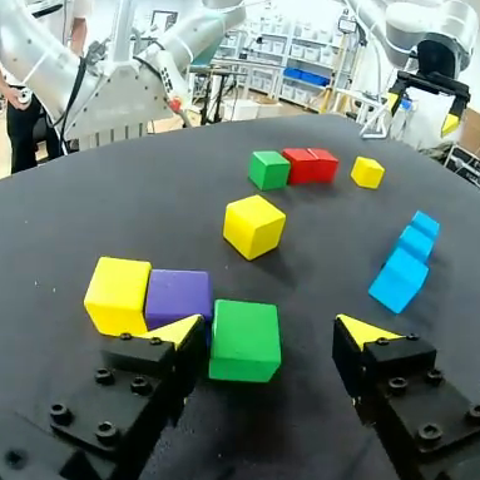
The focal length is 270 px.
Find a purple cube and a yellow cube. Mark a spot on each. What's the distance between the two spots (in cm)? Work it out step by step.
Purple cube: at (179, 295), depth ≈ 11.2 cm
Yellow cube: at (255, 221), depth ≈ 17.2 cm
Difference across the image ≈ 4.5 cm
Depth difference = 17.2 − 11.2 = 6.0 cm
Total distance = √(difference across the image² + depth difference²) = √(4.5² + 6.0²) = 7.5 cm
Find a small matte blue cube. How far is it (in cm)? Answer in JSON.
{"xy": [400, 282], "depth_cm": 16.5}
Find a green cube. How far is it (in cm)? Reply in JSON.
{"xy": [247, 351], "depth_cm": 9.9}
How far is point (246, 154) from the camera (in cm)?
33.3
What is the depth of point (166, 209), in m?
0.207
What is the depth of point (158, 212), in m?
0.203
